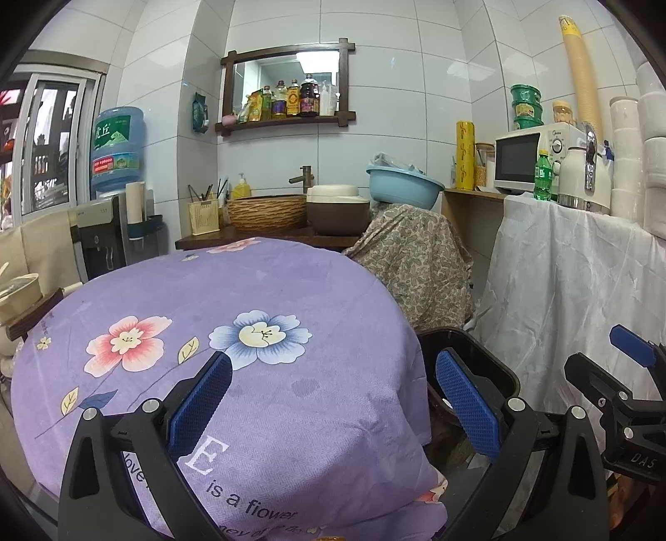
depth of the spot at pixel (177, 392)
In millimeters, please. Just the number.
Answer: 71
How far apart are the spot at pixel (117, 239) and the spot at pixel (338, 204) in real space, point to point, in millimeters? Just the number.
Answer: 901
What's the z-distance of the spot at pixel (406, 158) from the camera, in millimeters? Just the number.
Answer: 1230
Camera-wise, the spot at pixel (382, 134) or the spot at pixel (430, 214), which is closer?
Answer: spot at pixel (430, 214)
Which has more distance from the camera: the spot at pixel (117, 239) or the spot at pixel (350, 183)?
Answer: spot at pixel (350, 183)
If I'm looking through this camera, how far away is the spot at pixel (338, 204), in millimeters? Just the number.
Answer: 864
